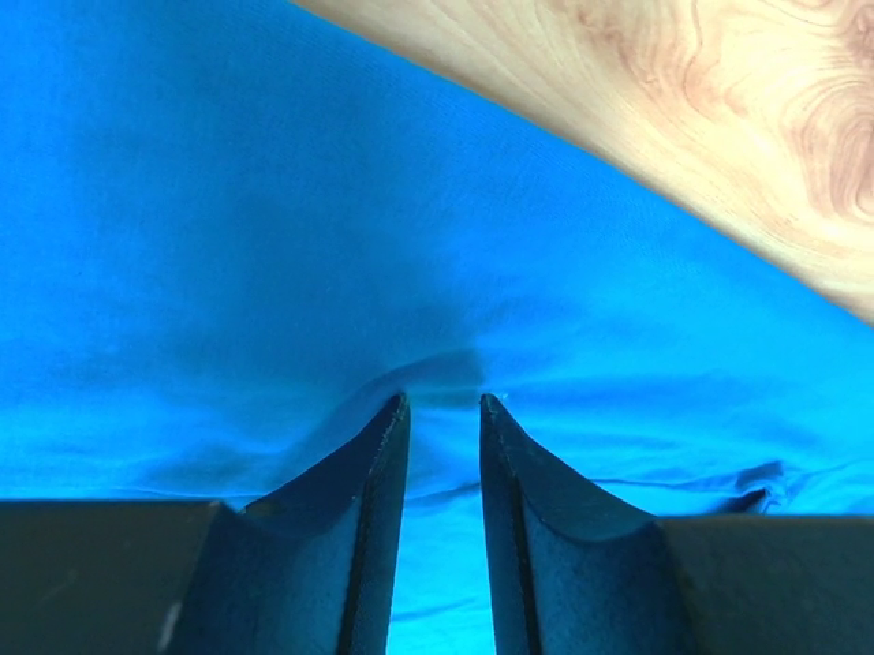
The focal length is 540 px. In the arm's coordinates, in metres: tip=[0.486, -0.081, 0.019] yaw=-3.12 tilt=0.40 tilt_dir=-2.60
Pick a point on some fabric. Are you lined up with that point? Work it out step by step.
Fabric: at (268, 228)
Going straight down, the gripper lands at: (434, 388)
Error right in the image ~ -0.036 m
Error up in the image ~ 0.055 m
Image right, in the arm's axes = (cos(yaw), sin(yaw)) = (cos(-3.12), sin(-3.12)) = (-1.000, -0.022)
Image up, in the arm's axes = (-sin(yaw), cos(yaw)) = (0.022, -1.000)
Move = error right * image right + error up * image up = -0.036 * (-1.000, -0.022) + 0.055 * (0.022, -1.000) = (0.037, -0.054) m
New position = tip + move = (0.486, -0.081) + (0.037, -0.054) = (0.523, -0.135) m
Length of the move = sqrt(0.037**2 + (-0.054)**2) = 0.065 m
Lined up (within 0.02 m)? 0.065 >= 0.02, so no
